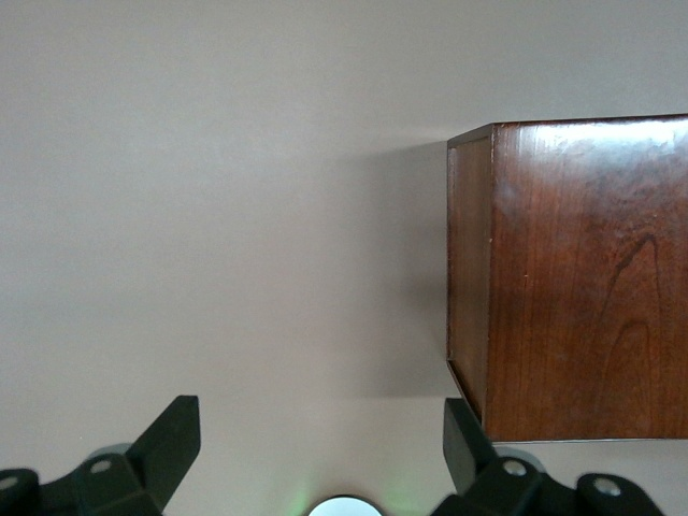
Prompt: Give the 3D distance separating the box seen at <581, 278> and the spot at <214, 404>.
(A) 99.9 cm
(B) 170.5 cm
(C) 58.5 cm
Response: (C) 58.5 cm

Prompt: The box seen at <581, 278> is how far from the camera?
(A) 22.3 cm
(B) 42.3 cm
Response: (B) 42.3 cm

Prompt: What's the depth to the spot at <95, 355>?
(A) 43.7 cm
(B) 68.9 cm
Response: (B) 68.9 cm

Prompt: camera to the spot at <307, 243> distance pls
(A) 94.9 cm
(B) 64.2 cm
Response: (B) 64.2 cm

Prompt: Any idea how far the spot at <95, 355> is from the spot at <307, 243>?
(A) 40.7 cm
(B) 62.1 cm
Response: (A) 40.7 cm

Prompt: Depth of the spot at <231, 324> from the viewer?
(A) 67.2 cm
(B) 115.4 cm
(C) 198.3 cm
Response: (A) 67.2 cm

